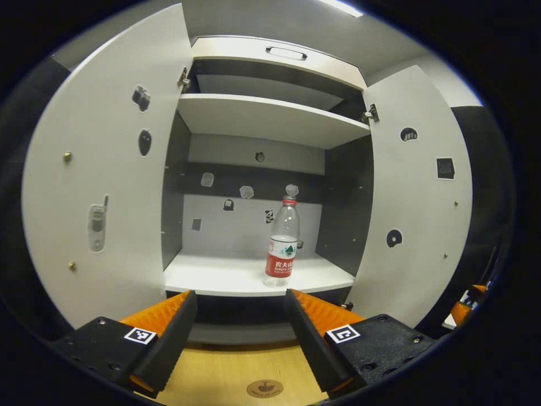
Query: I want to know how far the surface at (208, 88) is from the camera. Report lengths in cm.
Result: 45.0
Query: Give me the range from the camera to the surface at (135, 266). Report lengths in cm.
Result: 17.6
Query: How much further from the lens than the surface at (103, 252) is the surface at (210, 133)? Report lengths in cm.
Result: 43.8
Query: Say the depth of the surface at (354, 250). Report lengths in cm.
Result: 45.3
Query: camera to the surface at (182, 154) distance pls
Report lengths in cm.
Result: 45.6
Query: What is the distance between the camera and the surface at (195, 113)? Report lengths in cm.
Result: 38.1
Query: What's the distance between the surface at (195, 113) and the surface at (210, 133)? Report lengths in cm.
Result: 17.0
